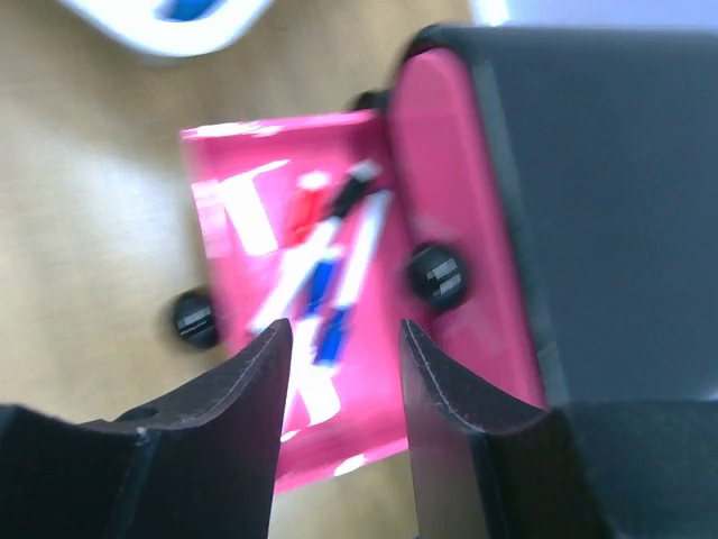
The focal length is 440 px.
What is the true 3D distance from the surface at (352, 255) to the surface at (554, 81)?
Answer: 4.9 in
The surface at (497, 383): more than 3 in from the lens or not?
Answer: Yep
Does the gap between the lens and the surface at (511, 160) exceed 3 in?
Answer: Yep
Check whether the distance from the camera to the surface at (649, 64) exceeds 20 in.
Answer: Nope
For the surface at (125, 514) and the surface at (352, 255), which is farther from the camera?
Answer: The surface at (352, 255)
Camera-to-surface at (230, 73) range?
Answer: 11.8 in
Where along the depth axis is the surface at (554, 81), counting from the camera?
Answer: 6.5 in
